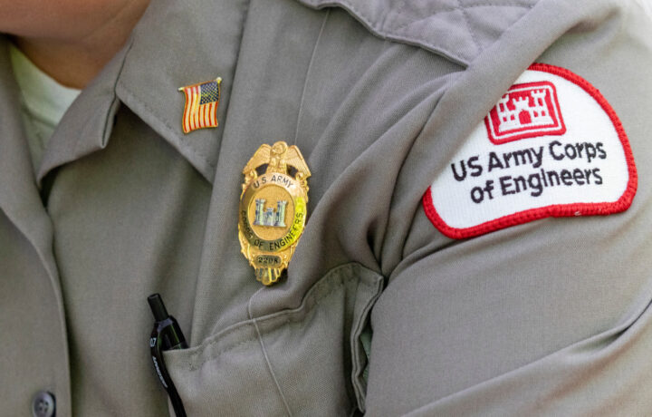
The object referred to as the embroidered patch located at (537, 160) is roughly 8.6 cm long.
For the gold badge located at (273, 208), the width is 3.0 cm.
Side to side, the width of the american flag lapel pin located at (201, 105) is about 2.1 cm.
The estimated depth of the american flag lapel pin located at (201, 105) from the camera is 49.2 cm.
